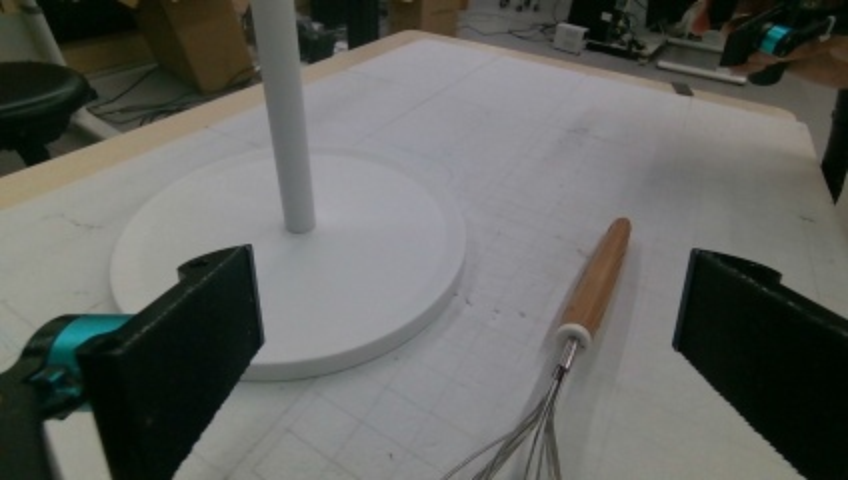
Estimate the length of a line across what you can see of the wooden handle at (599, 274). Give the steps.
Physical span ≈ 1.7 cm
Opposite edges: (584, 269), (614, 280)
Span in pixels = √((614 − 584)² + (280 − 269)²) = 32 px
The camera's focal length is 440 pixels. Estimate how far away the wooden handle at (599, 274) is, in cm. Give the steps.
Distance from the camera = focal length × physical span / span in pixels = 440 × 1.7 / 32 = 23.4 cm
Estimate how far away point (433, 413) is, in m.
0.19
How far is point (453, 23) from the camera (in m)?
3.00
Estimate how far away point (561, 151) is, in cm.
40.1
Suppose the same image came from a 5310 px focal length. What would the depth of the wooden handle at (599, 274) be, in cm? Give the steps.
Distance from the camera = focal length × physical span / span in pixels = 5310 × 1.7 / 32 = 282.1 cm
